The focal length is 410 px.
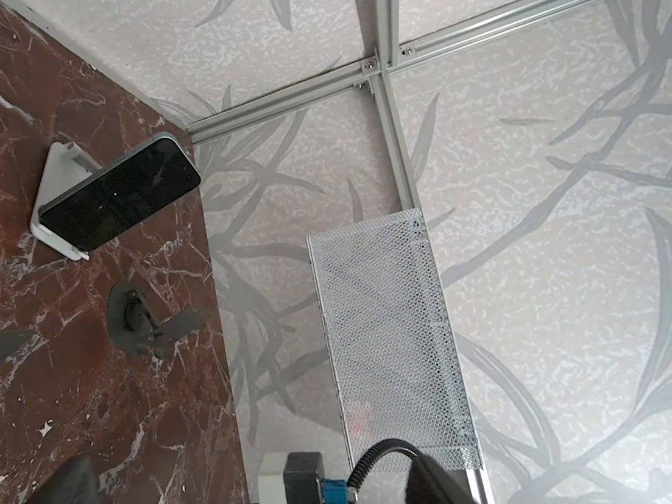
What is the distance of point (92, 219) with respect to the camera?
35.7cm

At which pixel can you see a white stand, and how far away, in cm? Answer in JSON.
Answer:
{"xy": [58, 177], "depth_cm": 37.5}

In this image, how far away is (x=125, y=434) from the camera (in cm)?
41.7

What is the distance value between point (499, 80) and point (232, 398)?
0.679 meters

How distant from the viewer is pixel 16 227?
0.322 m

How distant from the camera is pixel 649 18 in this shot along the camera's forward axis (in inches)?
28.49

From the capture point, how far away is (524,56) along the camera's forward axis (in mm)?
742

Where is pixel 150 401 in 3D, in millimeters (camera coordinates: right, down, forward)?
(-229, 173, 472)

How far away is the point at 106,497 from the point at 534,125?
76.9 cm

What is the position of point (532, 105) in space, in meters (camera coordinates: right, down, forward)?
(0.304, -0.221, 0.738)

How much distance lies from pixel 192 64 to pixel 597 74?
0.630 m

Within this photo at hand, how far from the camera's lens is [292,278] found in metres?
0.772

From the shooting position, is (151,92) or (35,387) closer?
(35,387)

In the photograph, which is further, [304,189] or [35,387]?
[304,189]

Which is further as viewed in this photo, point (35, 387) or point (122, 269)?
point (122, 269)

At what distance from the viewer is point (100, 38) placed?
49.5 cm

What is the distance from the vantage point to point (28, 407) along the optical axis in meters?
0.303

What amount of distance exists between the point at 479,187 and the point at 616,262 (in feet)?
0.698
